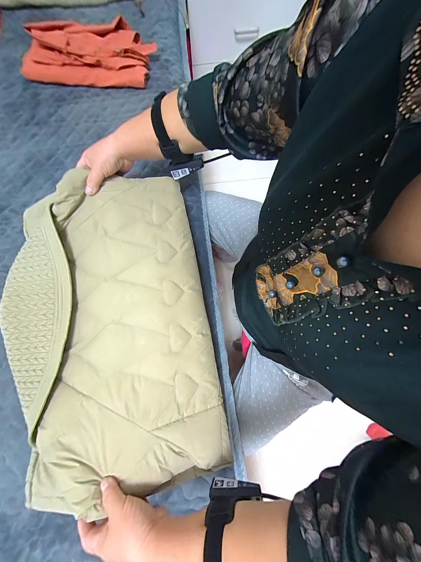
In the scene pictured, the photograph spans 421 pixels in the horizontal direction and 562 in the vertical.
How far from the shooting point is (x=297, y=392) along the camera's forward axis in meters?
0.395

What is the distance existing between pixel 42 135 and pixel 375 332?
0.800m

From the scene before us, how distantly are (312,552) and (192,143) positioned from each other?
490mm

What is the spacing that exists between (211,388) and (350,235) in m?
0.301

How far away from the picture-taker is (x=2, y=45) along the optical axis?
601 millimetres

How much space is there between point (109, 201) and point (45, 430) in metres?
0.383

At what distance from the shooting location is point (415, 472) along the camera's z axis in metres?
0.140

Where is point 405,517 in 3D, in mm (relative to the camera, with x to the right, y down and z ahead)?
(125, 153, 128)

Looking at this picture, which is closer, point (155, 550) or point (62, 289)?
point (155, 550)

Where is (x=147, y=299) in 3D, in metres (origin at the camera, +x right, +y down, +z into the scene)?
(-0.112, 0.032, 0.350)

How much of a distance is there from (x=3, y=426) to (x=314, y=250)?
0.589 metres

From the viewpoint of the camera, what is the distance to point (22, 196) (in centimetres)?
47.9

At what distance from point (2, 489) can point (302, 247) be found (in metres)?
0.619

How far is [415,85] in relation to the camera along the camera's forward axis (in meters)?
0.113

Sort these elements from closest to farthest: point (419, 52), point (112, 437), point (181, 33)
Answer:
point (419, 52), point (112, 437), point (181, 33)

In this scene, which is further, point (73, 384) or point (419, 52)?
point (73, 384)

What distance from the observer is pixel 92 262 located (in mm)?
358

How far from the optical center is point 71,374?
320 mm

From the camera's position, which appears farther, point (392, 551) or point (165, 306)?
point (165, 306)

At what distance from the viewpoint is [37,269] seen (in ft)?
1.136

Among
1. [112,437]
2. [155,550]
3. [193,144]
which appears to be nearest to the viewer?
[155,550]

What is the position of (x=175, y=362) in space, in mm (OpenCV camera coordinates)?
(-59, 136, 329)

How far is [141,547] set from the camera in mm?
217
